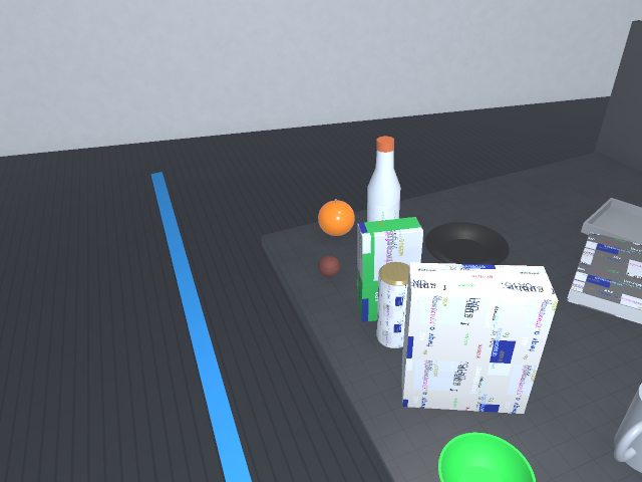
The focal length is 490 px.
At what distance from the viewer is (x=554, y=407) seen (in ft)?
2.187

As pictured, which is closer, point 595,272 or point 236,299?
point 595,272

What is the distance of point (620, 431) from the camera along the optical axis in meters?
0.605

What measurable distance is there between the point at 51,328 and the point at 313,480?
123.6 cm

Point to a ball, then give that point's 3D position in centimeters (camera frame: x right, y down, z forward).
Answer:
(329, 266), at (1.5, 4.6, 89.0)

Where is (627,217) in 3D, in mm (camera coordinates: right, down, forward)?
(639, -49, 1031)

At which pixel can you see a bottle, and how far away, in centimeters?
[383, 185], 87.5 centimeters

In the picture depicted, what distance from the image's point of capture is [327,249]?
98.9cm

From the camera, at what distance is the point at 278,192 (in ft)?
9.206

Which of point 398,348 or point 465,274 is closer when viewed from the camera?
point 465,274

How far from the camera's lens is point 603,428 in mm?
638

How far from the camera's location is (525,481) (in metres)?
0.562

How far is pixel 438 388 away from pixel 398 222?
0.244m

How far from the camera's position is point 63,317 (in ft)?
6.618

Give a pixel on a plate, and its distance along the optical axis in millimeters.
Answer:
[466, 244], 975 millimeters

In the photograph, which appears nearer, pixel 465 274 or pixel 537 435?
pixel 465 274

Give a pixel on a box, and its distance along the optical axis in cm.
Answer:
(474, 335), 58.8 cm

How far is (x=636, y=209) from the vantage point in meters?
1.029

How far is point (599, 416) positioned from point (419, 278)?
1.047 ft

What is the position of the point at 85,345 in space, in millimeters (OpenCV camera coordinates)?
(-895, 399, 1881)

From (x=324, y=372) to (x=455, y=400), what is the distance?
3.641 ft
